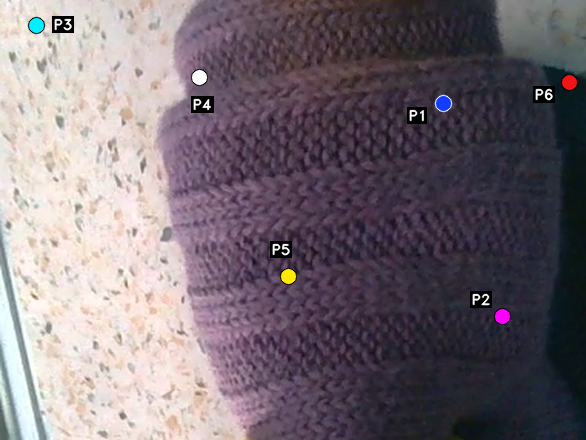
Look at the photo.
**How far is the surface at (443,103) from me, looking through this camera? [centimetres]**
6.7

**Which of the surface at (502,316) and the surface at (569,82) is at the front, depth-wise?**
surface at (502,316)

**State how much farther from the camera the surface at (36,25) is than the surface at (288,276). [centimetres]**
10.5

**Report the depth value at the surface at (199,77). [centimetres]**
7.4

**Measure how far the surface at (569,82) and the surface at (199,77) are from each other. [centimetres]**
6.3

